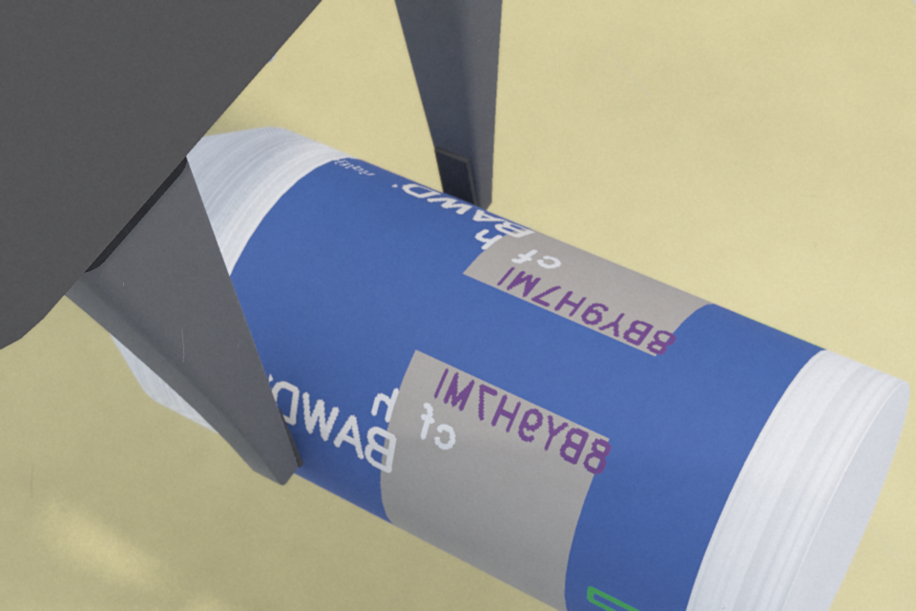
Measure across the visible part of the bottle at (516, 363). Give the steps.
True size ~ 6.3 cm
Edges: (441, 549), (566, 242)
Apparent size = sqrt((566 - 441)**2 + (549 - 242)**2) = 331 px
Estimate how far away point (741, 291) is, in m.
0.423
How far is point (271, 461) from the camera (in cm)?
27.7
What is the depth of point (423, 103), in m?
0.297
